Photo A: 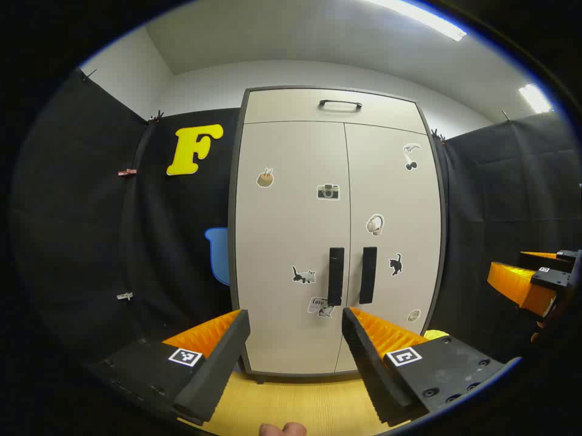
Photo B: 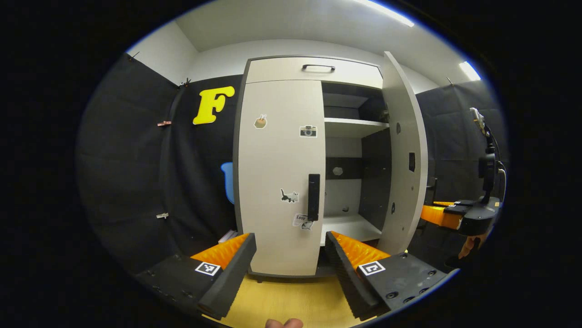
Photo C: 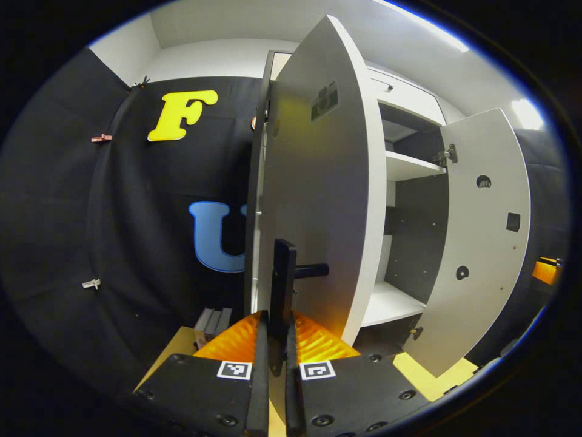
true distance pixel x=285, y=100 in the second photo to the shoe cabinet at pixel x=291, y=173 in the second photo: 25.0 cm.
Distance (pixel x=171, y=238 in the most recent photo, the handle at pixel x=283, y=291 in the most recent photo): 70.9 cm.
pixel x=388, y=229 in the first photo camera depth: 40.6 cm.
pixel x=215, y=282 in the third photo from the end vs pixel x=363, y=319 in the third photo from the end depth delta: 69.0 cm.
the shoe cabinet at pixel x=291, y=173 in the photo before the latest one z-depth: 40.8 cm.
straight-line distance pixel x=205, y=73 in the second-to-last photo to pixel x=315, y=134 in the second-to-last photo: 117.4 cm.
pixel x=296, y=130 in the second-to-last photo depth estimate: 40.7 cm.
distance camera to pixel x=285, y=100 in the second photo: 40.7 cm.
